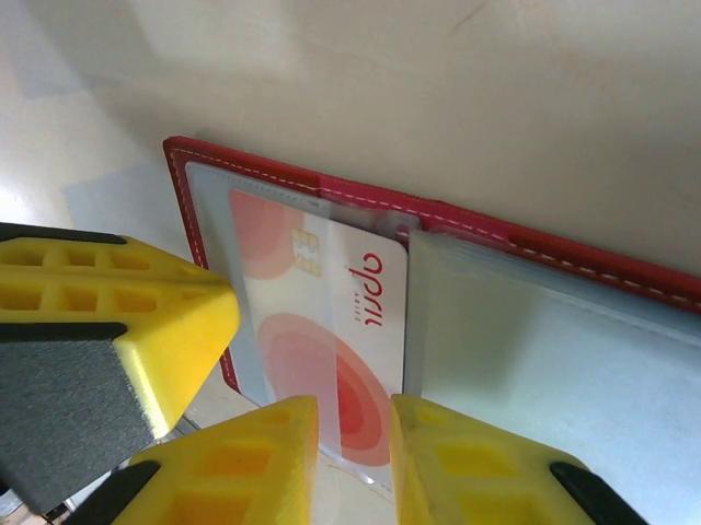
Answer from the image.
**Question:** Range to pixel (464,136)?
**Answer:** Roughly 7.2 cm

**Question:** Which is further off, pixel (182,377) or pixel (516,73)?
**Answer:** Pixel (182,377)

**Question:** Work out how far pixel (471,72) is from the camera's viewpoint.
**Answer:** Roughly 6.7 cm

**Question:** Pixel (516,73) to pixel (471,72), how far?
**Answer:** Roughly 0.7 cm

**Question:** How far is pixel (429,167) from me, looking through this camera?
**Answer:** Roughly 7.9 cm

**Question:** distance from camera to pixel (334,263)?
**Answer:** Roughly 10.1 cm

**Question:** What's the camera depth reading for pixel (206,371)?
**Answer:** Roughly 12.1 cm

